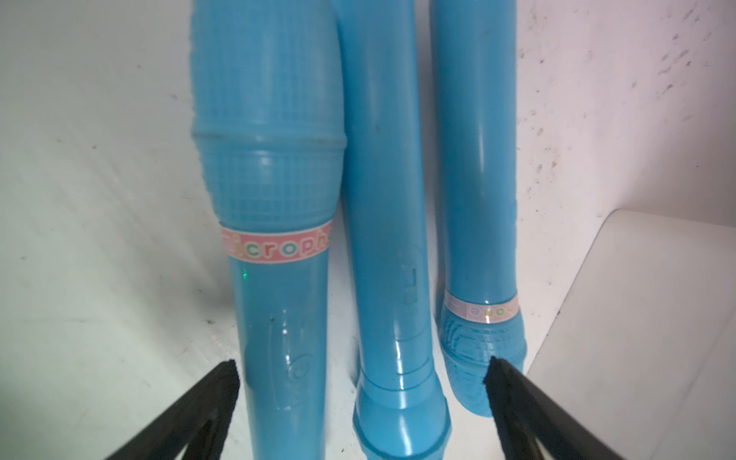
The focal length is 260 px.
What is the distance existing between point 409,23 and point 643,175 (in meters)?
0.27

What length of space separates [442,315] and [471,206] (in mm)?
62

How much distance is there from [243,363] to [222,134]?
69 mm

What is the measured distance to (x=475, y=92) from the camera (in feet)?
0.33

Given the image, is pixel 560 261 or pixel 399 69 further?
pixel 560 261

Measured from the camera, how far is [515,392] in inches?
3.13

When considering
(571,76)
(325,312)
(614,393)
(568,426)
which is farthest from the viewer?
(614,393)

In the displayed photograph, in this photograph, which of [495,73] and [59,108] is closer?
[59,108]

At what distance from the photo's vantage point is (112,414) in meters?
0.10

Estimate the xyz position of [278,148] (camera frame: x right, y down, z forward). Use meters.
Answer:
(-0.023, -0.020, 0.067)

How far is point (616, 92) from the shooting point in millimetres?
183

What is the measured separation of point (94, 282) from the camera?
0.09 meters

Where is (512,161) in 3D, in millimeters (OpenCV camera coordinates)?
(64, -28, 115)

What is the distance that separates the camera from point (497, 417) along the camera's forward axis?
0.09m

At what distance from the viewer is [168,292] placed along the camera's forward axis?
9.5cm

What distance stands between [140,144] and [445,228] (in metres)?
0.12

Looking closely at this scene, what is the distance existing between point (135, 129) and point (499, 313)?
0.524 ft

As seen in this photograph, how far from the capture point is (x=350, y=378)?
14.5cm

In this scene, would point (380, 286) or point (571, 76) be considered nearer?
point (380, 286)

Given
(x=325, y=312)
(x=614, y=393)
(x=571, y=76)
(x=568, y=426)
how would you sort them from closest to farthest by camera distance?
(x=568, y=426)
(x=325, y=312)
(x=571, y=76)
(x=614, y=393)

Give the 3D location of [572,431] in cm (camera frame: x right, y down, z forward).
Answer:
(4.9, 4.6, 6.4)

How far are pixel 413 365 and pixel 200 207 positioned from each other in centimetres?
10.2

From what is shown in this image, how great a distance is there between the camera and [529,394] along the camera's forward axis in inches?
2.97
